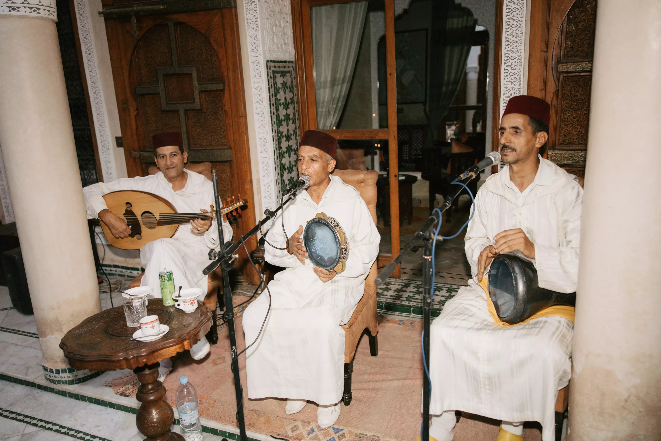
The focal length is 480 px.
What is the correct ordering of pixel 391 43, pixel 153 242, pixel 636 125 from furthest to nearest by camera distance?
pixel 391 43, pixel 153 242, pixel 636 125

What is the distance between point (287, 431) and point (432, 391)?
90 cm

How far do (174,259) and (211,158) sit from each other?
1569 mm

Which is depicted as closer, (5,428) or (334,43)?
(5,428)

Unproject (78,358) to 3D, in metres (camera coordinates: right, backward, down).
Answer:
(-1.25, -2.39, 0.68)

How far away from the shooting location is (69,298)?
328cm

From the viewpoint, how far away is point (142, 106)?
199 inches

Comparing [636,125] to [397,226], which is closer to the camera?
[636,125]

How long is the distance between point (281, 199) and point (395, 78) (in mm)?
1497

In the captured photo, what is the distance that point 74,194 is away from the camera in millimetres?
3250

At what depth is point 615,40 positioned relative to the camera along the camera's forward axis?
183 cm

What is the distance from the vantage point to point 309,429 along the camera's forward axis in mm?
2795

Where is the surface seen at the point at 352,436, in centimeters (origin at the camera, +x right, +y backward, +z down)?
(12, -271, 121)

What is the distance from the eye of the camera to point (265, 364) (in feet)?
9.63

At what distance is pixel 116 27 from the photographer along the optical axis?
191 inches

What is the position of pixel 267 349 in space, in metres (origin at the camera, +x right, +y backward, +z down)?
(-0.38, -2.90, 0.78)

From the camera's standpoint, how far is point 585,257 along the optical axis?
6.77 feet

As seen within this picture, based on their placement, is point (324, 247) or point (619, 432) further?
point (324, 247)

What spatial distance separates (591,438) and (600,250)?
0.86 m

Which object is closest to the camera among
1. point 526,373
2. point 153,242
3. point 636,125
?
point 636,125

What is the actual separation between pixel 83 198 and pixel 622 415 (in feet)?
11.3

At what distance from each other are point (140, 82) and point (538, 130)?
3.99m

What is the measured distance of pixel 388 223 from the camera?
6676 mm
